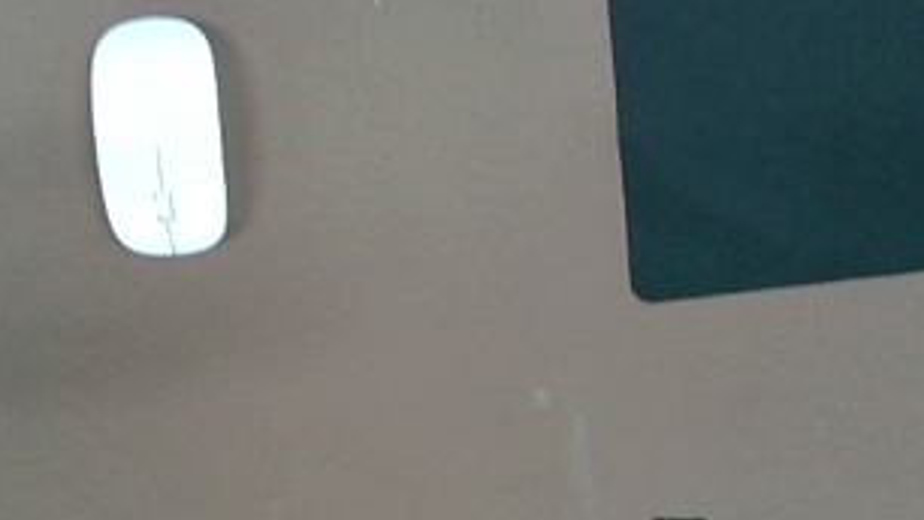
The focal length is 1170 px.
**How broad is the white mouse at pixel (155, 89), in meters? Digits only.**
0.057

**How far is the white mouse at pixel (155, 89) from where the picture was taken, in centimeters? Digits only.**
54.4

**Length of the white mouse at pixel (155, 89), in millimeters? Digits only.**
114

